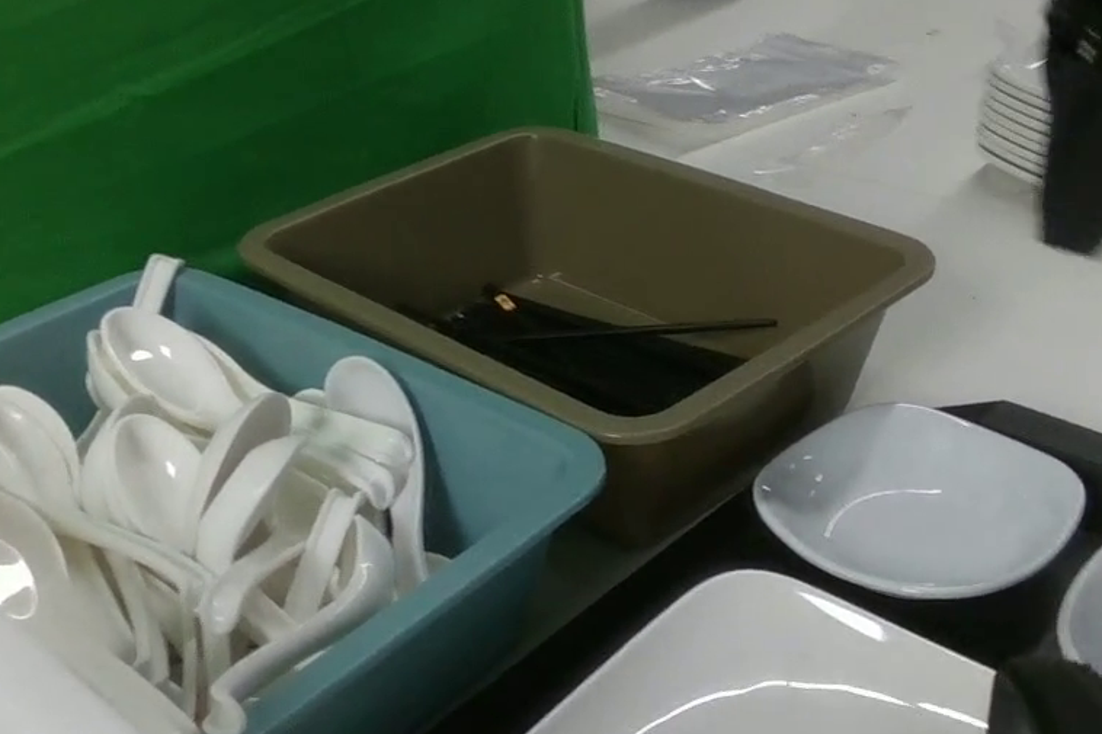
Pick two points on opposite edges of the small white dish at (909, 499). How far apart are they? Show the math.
True size ≈ 12.8 cm
Opposite edges: (781, 454), (1053, 555)
Size in the image = √((1053 - 781)² + (555 - 454)²) = 290 px
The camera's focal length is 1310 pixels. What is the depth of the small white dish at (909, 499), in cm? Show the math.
Depth = focal length · true size / size in the image = 1310 · 12.8 / 290 = 57.8 cm
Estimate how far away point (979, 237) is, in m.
0.884
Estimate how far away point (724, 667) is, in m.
0.515
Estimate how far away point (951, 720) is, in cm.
49.3
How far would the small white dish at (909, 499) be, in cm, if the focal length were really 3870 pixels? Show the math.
Depth = focal length · true size / size in the image = 3870 · 12.8 / 290 = 170.8 cm
